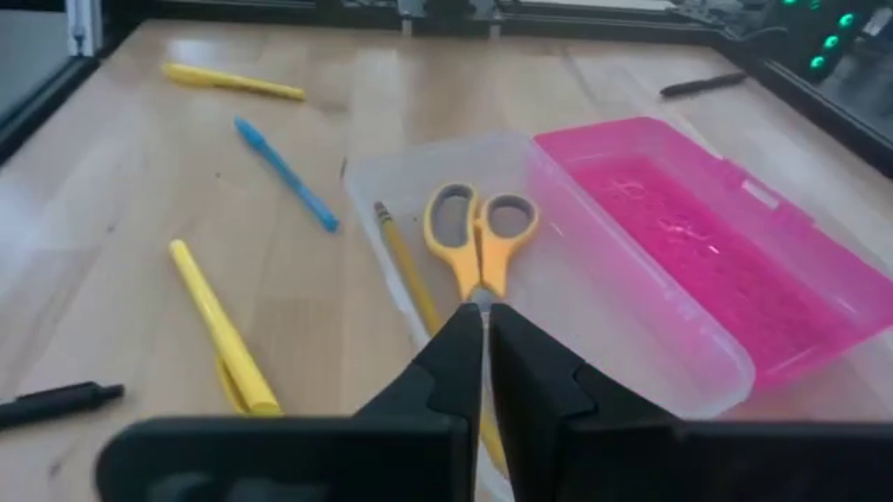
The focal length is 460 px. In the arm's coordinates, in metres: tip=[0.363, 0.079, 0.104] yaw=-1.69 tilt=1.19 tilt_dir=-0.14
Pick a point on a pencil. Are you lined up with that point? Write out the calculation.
Pencil: at (405, 265)
Spot straight below the gripper: (454, 497)
Error right in the image: about -0.028 m
Error up in the image: about 0.125 m
Image right, in the arm's axes = (cos(yaw), sin(yaw)) = (cos(-1.69), sin(-1.69)) = (-0.119, -0.993)
Image up, in the arm's axes = (-sin(yaw), cos(yaw)) = (0.993, -0.119)
Move = error right * image right + error up * image up = -0.028 * (-0.119, -0.993) + 0.125 * (0.993, -0.119) = (0.127, 0.013) m
Target = tip + move = (0.363, 0.079) + (0.127, 0.013) = (0.490, 0.092) m
Distance to move = sqrt(0.127^2 + 0.013^2) = 0.128 m
Lined up (within 0.02 m)? 0.128 >= 0.02, so no
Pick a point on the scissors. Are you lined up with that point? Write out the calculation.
Scissors: at (480, 233)
Spot straight below the gripper: (454, 497)
Error right in the image: about 0.017 m
Error up in the image: about 0.150 m
Image right, in the arm's axes = (cos(yaw), sin(yaw)) = (cos(-1.69), sin(-1.69)) = (-0.119, -0.993)
Image up, in the arm's axes = (-sin(yaw), cos(yaw)) = (0.993, -0.119)
Move = error right * image right + error up * image up = 0.017 * (-0.119, -0.993) + 0.150 * (0.993, -0.119) = (0.147, -0.035) m
Target = tip + move = (0.363, 0.079) + (0.147, -0.035) = (0.510, 0.044) m
Distance to move = sqrt(0.147^2 + (-0.035)^2) = 0.151 m
Lined up (within 0.02 m)? 0.151 >= 0.02, so no
